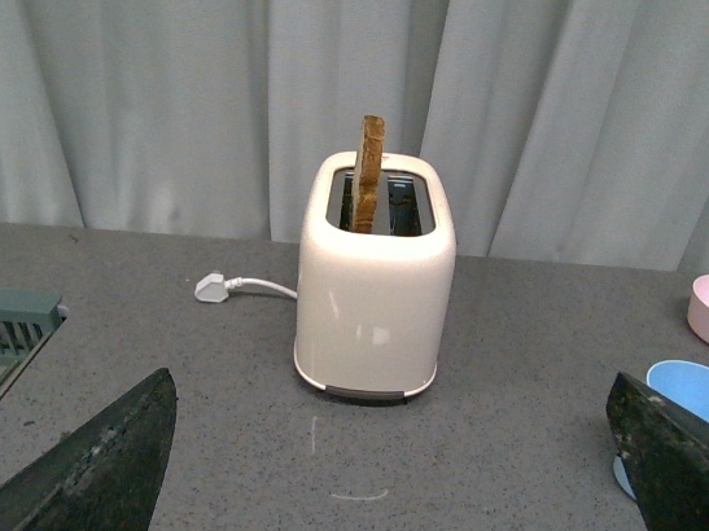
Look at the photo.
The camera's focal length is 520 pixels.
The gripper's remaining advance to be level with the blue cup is 9 inches.
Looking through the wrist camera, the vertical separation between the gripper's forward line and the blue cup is 8 inches down.
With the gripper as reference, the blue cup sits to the right.
